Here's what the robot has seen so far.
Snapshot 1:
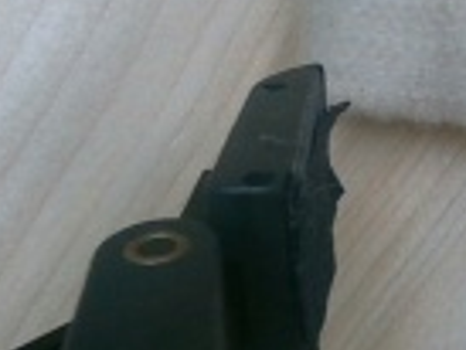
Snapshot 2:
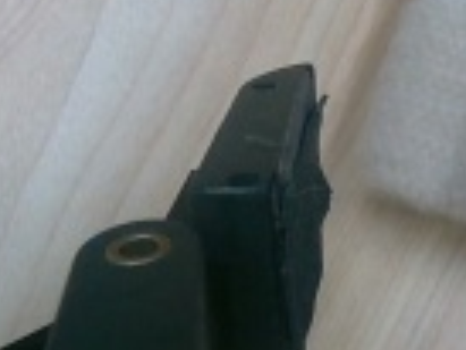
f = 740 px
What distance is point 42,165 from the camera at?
7.4 inches
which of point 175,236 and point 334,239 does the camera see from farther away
point 334,239
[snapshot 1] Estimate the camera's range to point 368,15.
6.4 inches
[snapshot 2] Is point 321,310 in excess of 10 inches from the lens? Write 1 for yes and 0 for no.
0
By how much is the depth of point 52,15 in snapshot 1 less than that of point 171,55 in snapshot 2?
1.0 inches
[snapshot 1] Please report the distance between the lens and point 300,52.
6.4 inches
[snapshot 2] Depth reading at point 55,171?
7.4 inches
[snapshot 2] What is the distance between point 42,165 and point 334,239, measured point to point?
2.8 inches
